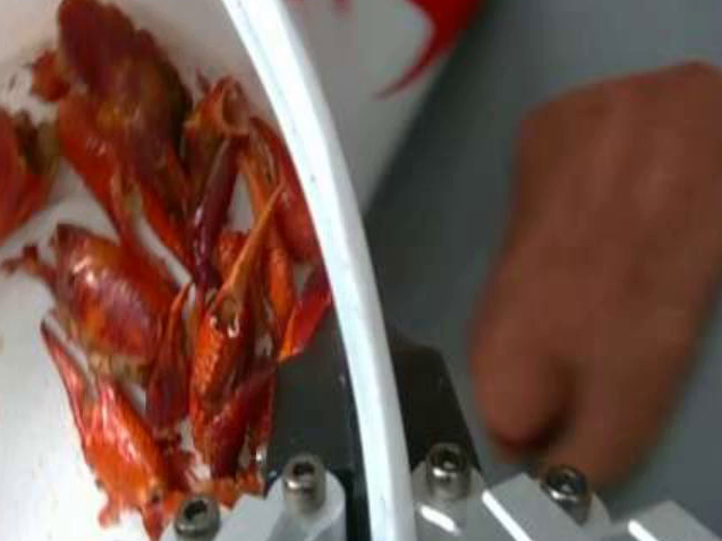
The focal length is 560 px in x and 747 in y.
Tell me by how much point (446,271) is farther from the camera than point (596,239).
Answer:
14 centimetres
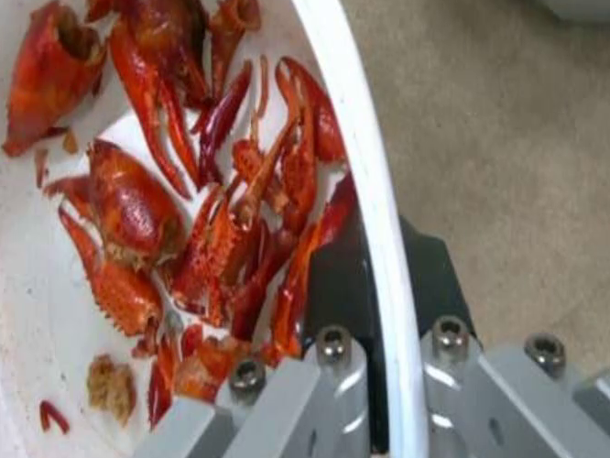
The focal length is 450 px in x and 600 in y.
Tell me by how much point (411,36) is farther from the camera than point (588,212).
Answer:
11 centimetres
